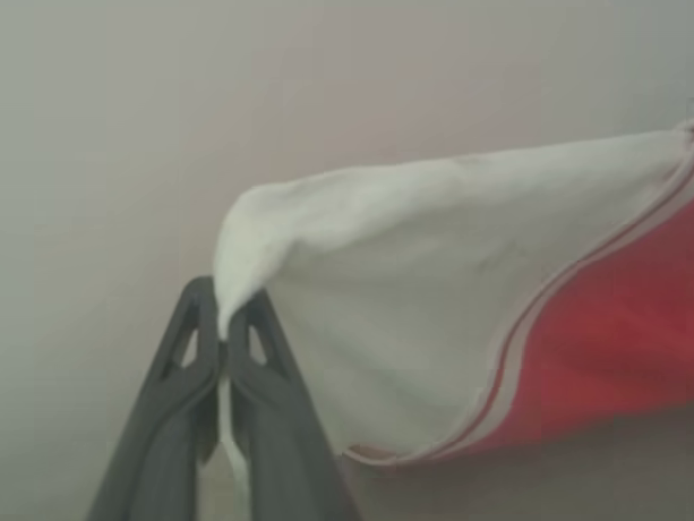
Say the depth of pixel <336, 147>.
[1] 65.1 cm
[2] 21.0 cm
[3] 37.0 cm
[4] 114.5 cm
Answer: 3
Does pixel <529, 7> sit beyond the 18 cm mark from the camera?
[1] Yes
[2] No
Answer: 1
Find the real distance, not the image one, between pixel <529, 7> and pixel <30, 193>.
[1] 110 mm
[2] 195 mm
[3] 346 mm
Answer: 3
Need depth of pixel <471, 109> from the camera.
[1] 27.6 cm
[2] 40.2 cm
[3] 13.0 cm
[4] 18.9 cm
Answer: 2
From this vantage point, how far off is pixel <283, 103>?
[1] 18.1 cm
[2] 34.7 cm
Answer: 2
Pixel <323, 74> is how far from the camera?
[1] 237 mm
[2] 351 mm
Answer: 2
